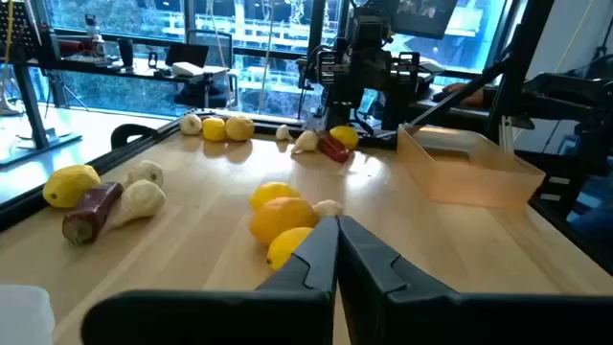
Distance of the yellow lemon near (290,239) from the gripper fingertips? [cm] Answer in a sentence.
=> The fingertips are 20.7cm from the yellow lemon near (290,239).
